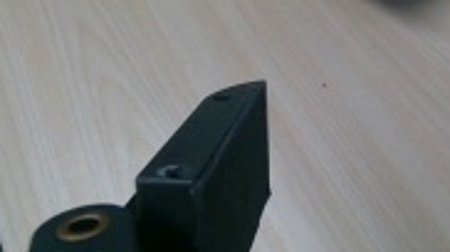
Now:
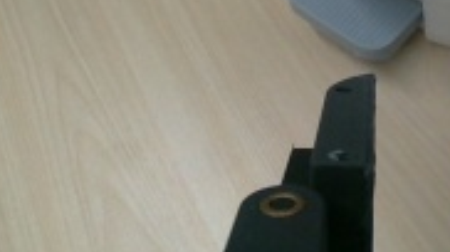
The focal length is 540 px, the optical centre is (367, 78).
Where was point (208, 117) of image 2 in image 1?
[236, 62]
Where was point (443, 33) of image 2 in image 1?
out of view
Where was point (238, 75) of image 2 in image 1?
[265, 23]
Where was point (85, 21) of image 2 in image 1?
out of view
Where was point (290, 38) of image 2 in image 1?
out of view
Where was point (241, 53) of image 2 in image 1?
[267, 3]
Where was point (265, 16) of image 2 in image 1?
out of view
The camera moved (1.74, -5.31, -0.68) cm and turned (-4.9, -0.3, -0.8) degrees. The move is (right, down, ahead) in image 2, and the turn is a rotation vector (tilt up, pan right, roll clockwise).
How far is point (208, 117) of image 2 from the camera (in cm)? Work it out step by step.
In image 1: (236, 62)
Lens distortion: small
Corrected for the turn = (236, 62) rotated by (4.9, 0.3, 0.8) degrees = (239, 14)
Shift in y = 14 − 117 = -103 px
Pixels from centre = 14 − 78 = -64 px
Depth = (focal length × move down − pixels from centre × move ahead) ÷ shift = (540 × (-5.31) − (-64) × (-0.68)) ÷ (-103) = (-2867.4 − 43.52) ÷ (-103) = -2910.92 ÷ (-103) = 28.3 cm
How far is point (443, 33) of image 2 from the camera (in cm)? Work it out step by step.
In image 1: out of view, so can't triangulate
Depth ≈ 26.9 cm
